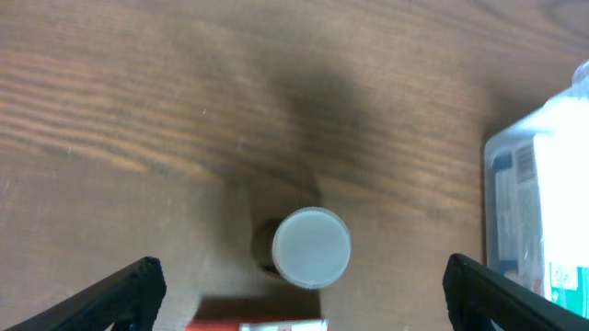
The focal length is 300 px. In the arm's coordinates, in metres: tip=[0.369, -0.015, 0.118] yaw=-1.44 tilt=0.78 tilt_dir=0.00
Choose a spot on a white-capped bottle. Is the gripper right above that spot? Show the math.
White-capped bottle: pixel (311, 246)
Where the gripper would land: (287, 270)
Error right in the picture ≈ 0.009 m
Error up in the picture ≈ 0.009 m
Picture right, in the arm's axes = (cos(yaw), sin(yaw)) = (cos(-1.44), sin(-1.44)) = (0.130, -0.991)
Picture up, in the arm's axes = (-sin(yaw), cos(yaw)) = (0.991, 0.130)
Move = error right * picture right + error up * picture up = 0.009 * (0.130, -0.991) + 0.009 * (0.991, 0.130) = (0.010, -0.008) m
Target = tip + move = (0.369, -0.015) + (0.010, -0.008) = (0.379, -0.023) m
Distance to move = sqrt(0.010^2 + (-0.008)^2) = 0.013 m
Lined up (within 0.02 m)? 0.013 < 0.02, so yes
